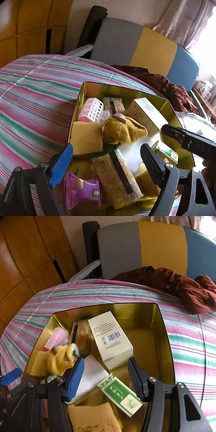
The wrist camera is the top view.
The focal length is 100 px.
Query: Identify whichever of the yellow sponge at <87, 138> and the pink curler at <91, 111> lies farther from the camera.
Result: The pink curler
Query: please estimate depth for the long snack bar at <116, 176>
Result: 12.8 centimetres
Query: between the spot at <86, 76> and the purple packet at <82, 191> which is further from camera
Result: The spot at <86, 76>
